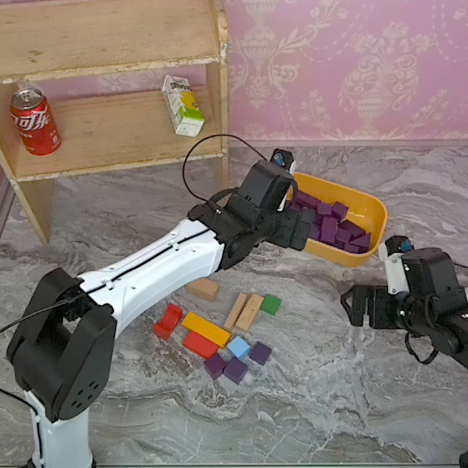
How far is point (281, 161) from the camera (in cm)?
77.2
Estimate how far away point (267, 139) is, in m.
1.263
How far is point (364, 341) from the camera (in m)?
0.917
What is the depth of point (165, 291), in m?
0.565
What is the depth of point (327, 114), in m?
1.194
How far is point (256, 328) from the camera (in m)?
0.930
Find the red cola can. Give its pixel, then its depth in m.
(31, 114), 0.839 m
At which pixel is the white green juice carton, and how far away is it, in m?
(186, 118), 0.905 m
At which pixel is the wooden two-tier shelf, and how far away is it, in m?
(76, 86), 1.133 m
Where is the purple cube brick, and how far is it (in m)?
(235, 369), 0.862 m
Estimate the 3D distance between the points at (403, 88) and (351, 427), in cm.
72.8
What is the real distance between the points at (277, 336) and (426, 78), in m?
0.655
